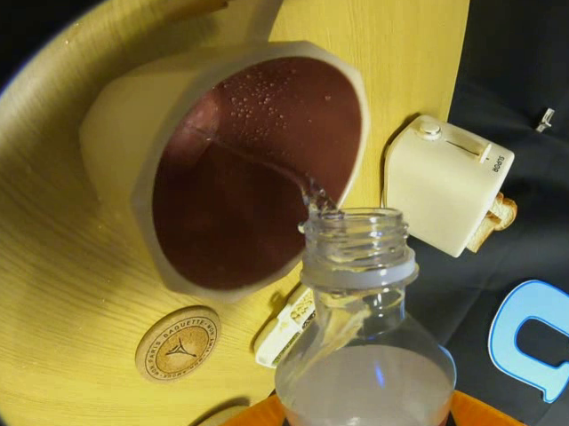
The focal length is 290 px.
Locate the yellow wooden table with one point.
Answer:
(38, 264)

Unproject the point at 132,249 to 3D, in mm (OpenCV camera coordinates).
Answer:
(-97, 20, 163)

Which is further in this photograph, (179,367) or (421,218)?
(421,218)

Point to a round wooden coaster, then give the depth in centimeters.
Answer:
(179,343), 21.6 centimeters

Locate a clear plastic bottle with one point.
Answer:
(366, 379)

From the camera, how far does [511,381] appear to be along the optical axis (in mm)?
385

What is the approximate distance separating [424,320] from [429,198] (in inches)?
14.28

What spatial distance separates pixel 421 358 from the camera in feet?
0.23

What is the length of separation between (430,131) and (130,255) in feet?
1.20

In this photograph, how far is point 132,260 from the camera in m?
0.17

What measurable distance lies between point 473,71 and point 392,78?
0.79m

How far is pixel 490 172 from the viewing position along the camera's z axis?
0.29m

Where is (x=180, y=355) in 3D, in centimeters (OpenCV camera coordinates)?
(-10.4, 13.4, 22.1)

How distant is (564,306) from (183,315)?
79.6 centimetres

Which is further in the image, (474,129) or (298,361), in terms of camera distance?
(474,129)

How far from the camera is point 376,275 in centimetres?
7.5

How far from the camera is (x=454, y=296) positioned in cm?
54.3

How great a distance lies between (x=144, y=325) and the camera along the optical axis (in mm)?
187

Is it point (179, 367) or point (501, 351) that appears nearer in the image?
point (179, 367)

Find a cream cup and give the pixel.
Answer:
[243,170]

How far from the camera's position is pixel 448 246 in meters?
0.40

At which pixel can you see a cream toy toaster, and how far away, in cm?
(444,182), 31.8 cm
